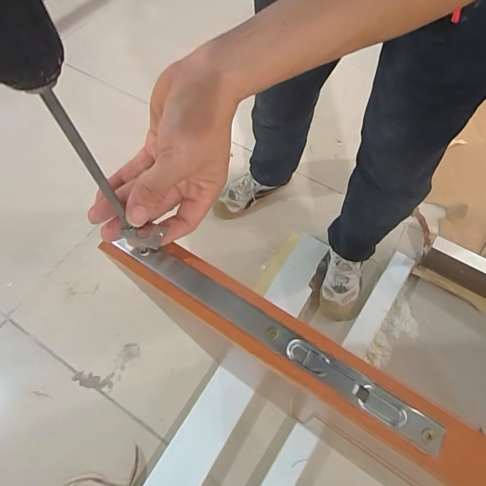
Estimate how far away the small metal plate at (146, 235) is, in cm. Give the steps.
Opposite edges: (120, 234), (167, 232)
Real span ~ 3.8 cm
Apparent span = sqrt((167 - 120)**2 + (234 - 232)**2) = 47 px
Focal length ~ 350 px
Depth = focal length * real span / apparent span = 350 * 3.8 / 47 = 28.3 cm
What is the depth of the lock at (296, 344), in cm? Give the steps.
Opposite edges: (124, 239), (440, 446)
Real span ~ 29.9 cm
Apparent span = sqrt((440 - 124)**2 + (446 - 239)**2) = 378 px
Depth = focal length * real span / apparent span = 350 * 29.9 / 378 = 27.7 cm
